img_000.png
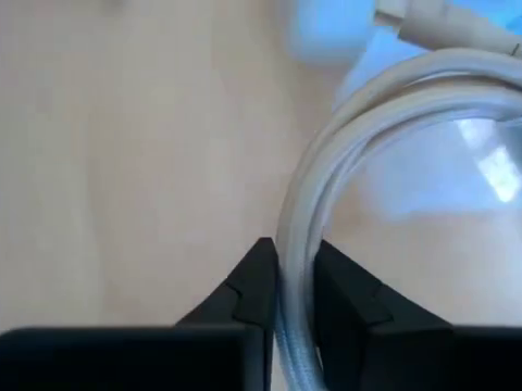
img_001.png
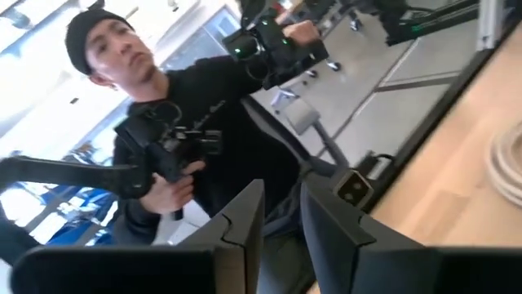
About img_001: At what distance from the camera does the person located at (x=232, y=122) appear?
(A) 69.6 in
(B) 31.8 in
(B)
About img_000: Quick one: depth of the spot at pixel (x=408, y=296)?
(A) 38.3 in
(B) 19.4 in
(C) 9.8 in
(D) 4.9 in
(C)
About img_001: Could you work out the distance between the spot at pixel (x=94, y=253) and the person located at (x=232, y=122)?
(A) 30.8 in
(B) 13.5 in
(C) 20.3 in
(A)
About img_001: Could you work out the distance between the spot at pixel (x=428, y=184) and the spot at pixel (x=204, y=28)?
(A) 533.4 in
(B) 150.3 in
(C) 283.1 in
(B)
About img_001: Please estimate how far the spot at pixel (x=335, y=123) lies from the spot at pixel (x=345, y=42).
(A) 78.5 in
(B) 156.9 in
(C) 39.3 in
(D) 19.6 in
(A)
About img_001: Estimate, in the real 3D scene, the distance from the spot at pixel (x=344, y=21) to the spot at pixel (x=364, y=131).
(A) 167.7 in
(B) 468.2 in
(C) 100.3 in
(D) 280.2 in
(C)
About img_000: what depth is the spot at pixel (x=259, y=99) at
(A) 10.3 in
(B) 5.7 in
(A)
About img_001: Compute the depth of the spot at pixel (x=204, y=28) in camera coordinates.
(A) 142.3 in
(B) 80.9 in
(A)
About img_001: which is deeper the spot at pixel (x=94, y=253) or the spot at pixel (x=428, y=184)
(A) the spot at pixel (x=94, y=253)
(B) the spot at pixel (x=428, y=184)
(B)
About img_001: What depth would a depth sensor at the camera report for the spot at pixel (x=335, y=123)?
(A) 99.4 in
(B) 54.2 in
(A)
